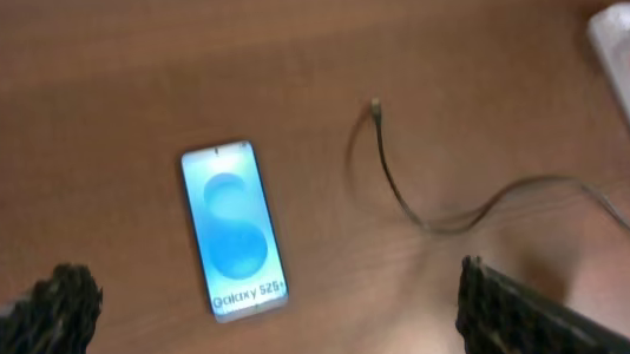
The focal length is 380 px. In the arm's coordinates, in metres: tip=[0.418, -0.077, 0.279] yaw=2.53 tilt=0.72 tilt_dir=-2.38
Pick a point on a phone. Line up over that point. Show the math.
Phone: pixel (241, 262)
Going straight down, the gripper lands at: (228, 255)
Offset right in the image ≈ 0.012 m
Offset up in the image ≈ -0.007 m
Image right, in the arm's axes = (cos(yaw), sin(yaw)) = (cos(2.53), sin(2.53)) = (-0.819, 0.574)
Image up, in the arm's axes = (-sin(yaw), cos(yaw)) = (-0.574, -0.819)
Move = offset right × image right + offset up × image up = 0.012 × (-0.819, 0.574) + (-0.007) × (-0.574, -0.819) = (-0.006, 0.013) m
Goal = tip + move = (0.418, -0.077) + (-0.006, 0.013) = (0.412, -0.064) m
Length of the move = √((-0.006)² + 0.013²) = 0.014 m
Lined up to begin with (within 0.02 m)? 0.014 < 0.02, so yes
